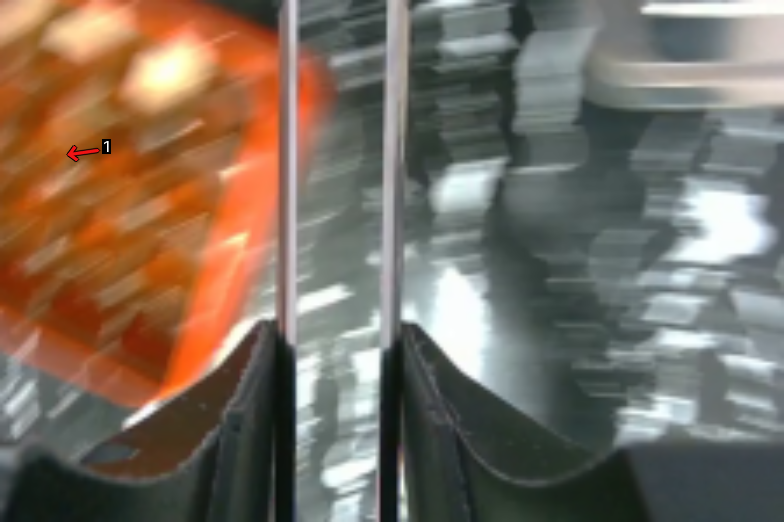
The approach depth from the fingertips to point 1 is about 7.1 inches.
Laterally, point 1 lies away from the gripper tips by 5.8 inches to the left.
